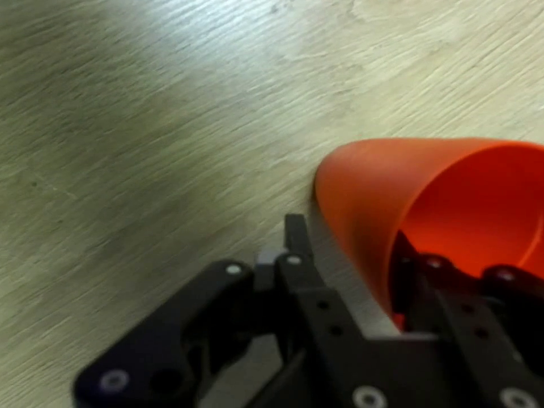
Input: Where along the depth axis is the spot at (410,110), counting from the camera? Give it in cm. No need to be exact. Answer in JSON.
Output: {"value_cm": 27}
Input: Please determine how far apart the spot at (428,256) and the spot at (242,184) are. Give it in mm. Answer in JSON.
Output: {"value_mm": 147}
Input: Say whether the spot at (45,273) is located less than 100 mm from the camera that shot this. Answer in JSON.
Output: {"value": false}
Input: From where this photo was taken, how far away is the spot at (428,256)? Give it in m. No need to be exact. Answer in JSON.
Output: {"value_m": 0.13}
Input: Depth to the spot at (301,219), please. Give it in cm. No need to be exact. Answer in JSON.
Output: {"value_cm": 16}
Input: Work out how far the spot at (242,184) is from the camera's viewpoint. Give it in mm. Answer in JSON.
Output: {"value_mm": 261}
